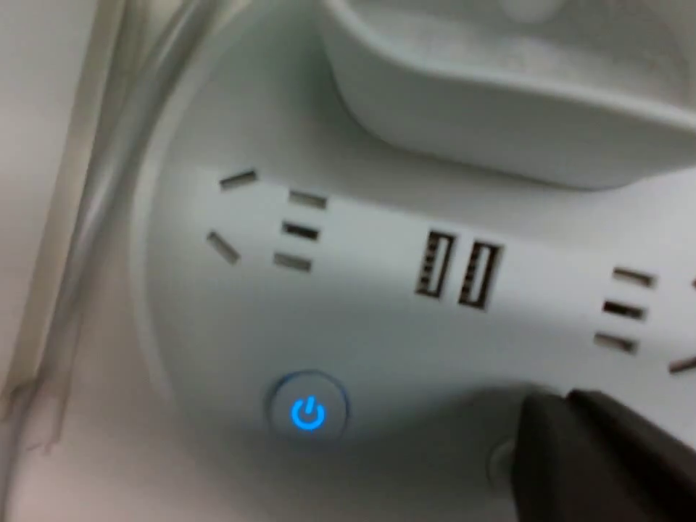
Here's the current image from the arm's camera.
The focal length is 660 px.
Need depth of the spot at pixel (338,311) from the camera.
[A] 129 millimeters
[B] 77 millimeters
A
how far away is the spot at pixel (330,162) from the spot at pixel (234,403)
[A] 9 millimeters
[B] 52 millimeters
[C] 28 millimeters
[D] 16 millimeters
B
How long would a straight line from the spot at pixel (338,311) to the spot at pixel (233,282) be? I need it in mm.
22 millimeters
how far away is the spot at pixel (311,111) from the spot at pixel (572,230)
[A] 55 millimeters
[B] 25 millimeters
A
At what distance from the camera does the spot at pixel (233,282) appear?
[A] 73 millimeters
[B] 130 millimeters
B
So how far away from us is the spot at pixel (572,230) in this picture?
[A] 126 millimeters
[B] 265 millimeters
A
what is distance of the spot at pixel (234,403) to the camera
[A] 77 millimeters
[B] 223 millimeters
[C] 131 millimeters
C
Could you check if the spot at pixel (164,47) is closer to the camera than 270 millimeters?
[A] Yes
[B] No
A
